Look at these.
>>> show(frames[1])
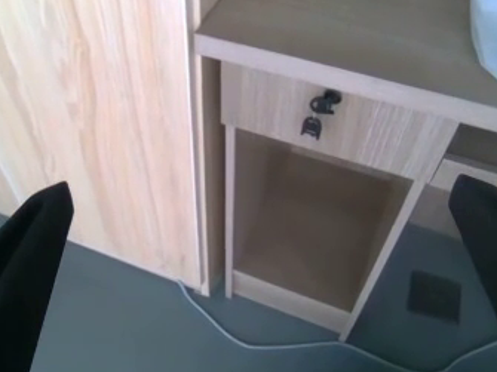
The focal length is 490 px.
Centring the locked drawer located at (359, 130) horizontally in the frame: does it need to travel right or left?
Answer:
Left.
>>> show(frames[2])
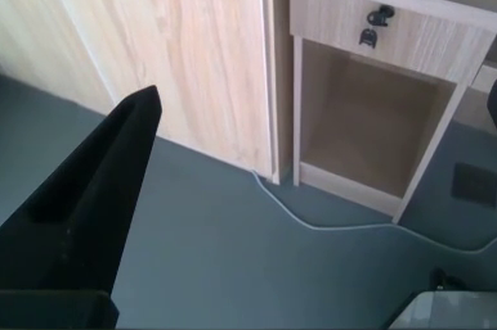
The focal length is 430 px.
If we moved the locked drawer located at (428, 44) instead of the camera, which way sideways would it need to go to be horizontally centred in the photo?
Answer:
Left.
